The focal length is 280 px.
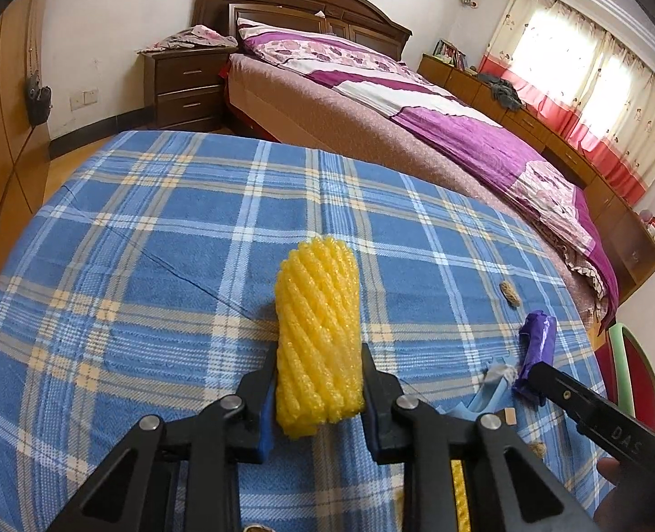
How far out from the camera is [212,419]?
0.064 metres

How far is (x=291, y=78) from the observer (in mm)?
942

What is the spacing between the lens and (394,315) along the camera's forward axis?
0.532ft

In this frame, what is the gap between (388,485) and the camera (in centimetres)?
9.6

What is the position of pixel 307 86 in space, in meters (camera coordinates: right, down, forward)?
(-0.075, -0.692, 0.903)

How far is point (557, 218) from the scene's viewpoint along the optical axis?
1.810 feet

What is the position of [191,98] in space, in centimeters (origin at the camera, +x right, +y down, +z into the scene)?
(-69.7, -88.2, 112.8)

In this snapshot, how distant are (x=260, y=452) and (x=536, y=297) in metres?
0.290

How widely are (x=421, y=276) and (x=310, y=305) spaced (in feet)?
0.387

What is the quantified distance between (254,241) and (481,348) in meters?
0.167

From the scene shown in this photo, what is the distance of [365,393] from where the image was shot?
8.2cm

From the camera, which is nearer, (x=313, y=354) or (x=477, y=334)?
(x=313, y=354)

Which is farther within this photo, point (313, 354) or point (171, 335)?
point (171, 335)

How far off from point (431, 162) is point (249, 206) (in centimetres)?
65.6

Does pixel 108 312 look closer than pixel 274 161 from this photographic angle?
Yes

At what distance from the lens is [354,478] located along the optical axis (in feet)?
0.313

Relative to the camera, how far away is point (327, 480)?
9.3 centimetres

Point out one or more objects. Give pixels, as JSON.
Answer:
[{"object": "yellow foam net", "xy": [318, 337]}]
